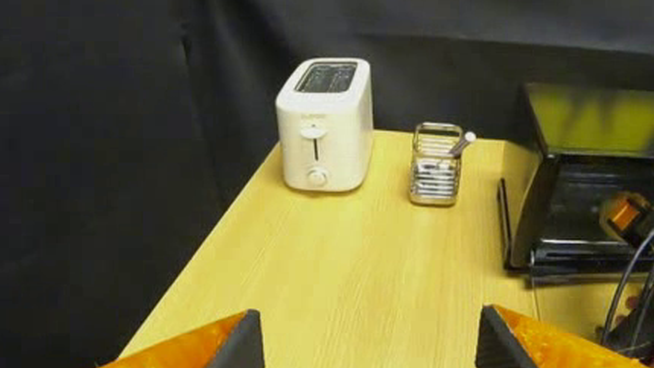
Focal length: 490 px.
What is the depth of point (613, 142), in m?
0.467
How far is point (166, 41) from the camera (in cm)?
81.8
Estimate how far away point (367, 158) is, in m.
0.716
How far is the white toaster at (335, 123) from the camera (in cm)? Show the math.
True size ≈ 12.4 cm
Opposite edges: (278, 127), (371, 122)
Apparent size = √((371 - 278)² + (127 - 122)²) = 93 px
Depth = focal length · true size / apparent size = 490 · 12.4 / 93 = 65.3 cm
